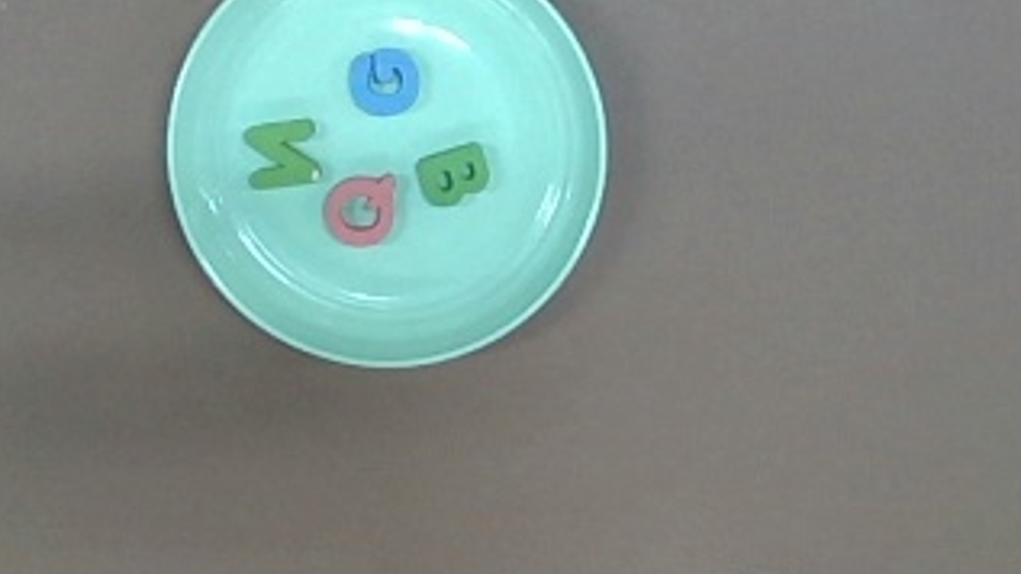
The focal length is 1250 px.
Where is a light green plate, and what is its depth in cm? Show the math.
Location: (384, 137)
Edge pixels: (169, 149), (603, 149)
Size in the image = 603 − 169 = 434 px
Actual size ≈ 19.8 cm
Depth = focal length × actual size / size in the image = 1250 × 19.8 / 434 = 57.0 cm
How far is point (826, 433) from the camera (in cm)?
60.4
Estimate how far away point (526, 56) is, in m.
0.58
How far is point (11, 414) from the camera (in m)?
0.61
